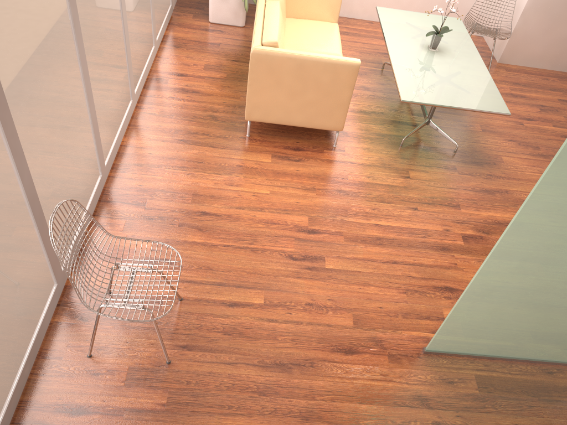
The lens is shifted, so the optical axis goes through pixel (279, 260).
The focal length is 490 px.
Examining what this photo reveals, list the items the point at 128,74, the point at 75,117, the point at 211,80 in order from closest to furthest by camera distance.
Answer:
the point at 75,117
the point at 128,74
the point at 211,80

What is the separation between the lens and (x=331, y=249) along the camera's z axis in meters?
3.55

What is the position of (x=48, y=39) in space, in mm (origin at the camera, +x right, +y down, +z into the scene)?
(-1170, -1118, 2472)

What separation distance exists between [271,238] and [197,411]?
139cm

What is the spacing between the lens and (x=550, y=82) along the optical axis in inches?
228

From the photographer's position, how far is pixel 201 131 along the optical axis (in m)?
4.28

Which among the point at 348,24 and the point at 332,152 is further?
the point at 348,24

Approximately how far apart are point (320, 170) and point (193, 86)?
1619 millimetres

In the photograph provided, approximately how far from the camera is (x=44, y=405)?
2.55m

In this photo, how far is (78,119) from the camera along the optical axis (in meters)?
3.00

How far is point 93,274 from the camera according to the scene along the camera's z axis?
3136 mm

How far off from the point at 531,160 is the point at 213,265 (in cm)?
329

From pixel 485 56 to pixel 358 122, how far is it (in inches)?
100

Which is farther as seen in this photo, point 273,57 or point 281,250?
point 273,57

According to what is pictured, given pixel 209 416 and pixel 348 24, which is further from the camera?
pixel 348 24

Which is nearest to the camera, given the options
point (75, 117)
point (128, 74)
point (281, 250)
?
point (75, 117)

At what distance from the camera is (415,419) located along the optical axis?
9.05 ft

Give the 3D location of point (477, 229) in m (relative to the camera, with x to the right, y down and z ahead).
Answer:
(1.58, -0.24, 3.90)

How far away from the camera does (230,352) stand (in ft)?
9.49

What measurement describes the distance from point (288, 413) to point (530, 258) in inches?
58.5

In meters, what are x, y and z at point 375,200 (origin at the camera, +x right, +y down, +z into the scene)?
(0.78, -0.49, 3.97)

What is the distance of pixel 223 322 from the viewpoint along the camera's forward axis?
3.02 m

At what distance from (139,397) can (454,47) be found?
431cm
